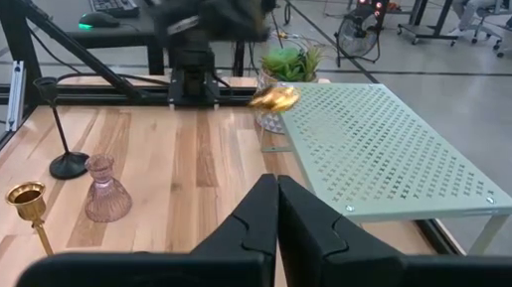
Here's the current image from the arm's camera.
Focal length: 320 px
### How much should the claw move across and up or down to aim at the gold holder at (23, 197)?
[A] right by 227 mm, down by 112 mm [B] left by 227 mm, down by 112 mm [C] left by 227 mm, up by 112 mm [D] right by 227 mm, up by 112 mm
B

